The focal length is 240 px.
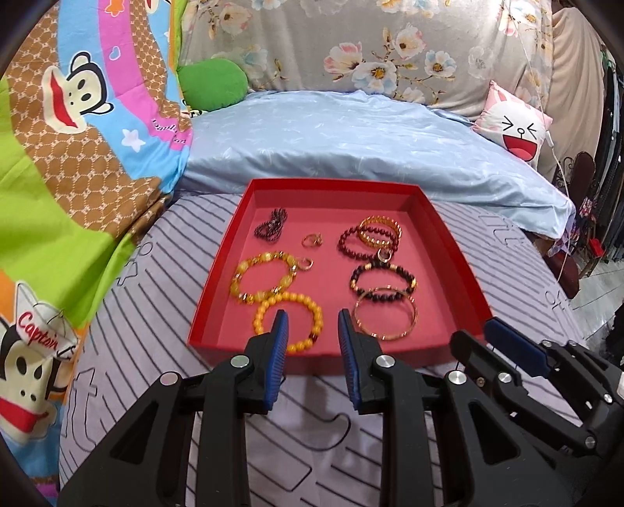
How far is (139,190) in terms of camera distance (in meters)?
0.31

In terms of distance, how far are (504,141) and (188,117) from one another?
1.25 m

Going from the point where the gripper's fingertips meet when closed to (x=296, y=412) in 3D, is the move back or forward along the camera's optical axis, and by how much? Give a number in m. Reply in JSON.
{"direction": "forward", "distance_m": 0.024}

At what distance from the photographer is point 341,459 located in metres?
0.13

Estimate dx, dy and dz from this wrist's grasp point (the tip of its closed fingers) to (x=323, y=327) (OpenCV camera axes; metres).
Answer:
(0.010, 0.031, 0.077)

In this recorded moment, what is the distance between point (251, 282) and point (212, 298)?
6.0 centimetres

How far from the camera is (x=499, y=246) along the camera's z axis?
294mm

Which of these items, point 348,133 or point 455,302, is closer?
point 455,302

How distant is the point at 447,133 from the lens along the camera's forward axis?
26.78 inches

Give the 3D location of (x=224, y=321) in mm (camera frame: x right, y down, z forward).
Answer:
(-81, 64, 207)

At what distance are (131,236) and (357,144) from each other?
1.507 ft

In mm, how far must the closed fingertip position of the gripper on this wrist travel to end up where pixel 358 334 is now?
40

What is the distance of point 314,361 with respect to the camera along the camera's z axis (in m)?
0.15

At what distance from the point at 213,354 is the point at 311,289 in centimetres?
11.8

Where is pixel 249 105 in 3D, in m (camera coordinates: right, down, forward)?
(-0.253, -0.595, 0.805)

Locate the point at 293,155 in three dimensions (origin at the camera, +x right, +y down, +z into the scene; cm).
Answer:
(-3.5, -18.2, 41.7)

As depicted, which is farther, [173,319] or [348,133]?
[348,133]

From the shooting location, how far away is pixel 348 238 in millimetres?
296

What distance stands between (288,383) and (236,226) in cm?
17.0

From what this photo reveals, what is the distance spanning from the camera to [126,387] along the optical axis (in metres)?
0.14

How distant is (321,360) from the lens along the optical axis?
149 mm

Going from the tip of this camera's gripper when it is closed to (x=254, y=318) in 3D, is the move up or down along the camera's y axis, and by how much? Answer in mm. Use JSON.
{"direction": "down", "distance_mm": 24}

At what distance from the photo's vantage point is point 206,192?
17.89 inches

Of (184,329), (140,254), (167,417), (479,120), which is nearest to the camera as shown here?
(167,417)

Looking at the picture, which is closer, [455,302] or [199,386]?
[199,386]

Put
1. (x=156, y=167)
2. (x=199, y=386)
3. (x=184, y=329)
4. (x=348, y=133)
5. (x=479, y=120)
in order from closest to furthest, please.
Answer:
1. (x=199, y=386)
2. (x=184, y=329)
3. (x=156, y=167)
4. (x=348, y=133)
5. (x=479, y=120)

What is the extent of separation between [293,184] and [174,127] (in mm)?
399
